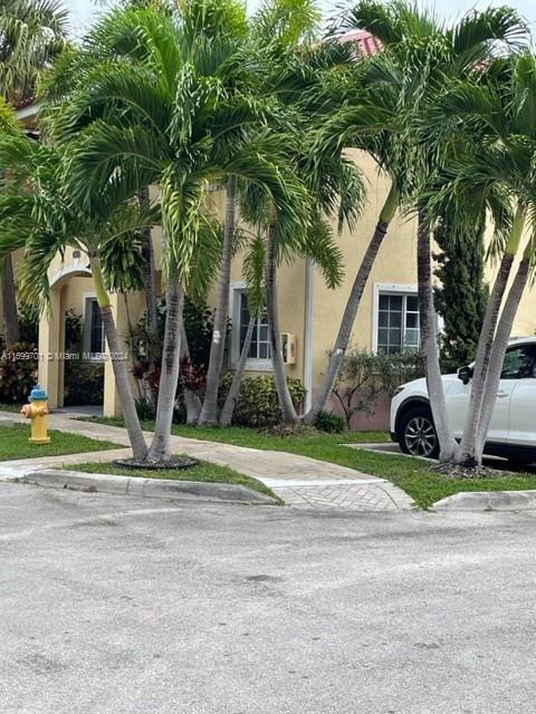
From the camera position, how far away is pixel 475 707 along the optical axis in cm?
404

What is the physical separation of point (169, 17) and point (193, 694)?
318 inches

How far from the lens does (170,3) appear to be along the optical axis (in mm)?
13133

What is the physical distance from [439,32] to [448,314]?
19.8 ft

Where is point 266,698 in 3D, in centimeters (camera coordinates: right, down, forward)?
(-1, 162, 410)

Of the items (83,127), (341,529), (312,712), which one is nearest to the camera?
(312,712)

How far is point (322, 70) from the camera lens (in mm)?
11414

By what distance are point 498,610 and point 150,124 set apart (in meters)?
6.25

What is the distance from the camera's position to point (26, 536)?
24.3 ft

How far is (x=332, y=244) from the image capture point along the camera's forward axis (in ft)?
46.6

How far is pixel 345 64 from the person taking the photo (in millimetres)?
11477

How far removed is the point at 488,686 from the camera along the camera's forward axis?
4289mm

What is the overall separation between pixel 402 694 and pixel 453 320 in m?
11.4

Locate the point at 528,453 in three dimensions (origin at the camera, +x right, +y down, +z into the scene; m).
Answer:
(3.28, 1.21, 10.89)

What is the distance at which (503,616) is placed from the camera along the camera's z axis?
541 cm

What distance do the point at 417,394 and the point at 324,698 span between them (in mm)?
8370

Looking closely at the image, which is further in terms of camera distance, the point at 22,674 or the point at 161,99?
the point at 161,99

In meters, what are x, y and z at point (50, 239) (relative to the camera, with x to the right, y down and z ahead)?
(-2.33, -1.27, 9.31)

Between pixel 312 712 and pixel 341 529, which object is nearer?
pixel 312 712

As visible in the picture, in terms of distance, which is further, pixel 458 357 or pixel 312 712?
pixel 458 357

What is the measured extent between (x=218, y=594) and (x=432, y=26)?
7.31m

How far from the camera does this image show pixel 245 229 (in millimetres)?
15805

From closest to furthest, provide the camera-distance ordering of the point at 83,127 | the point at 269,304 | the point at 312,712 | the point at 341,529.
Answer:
the point at 312,712, the point at 341,529, the point at 83,127, the point at 269,304
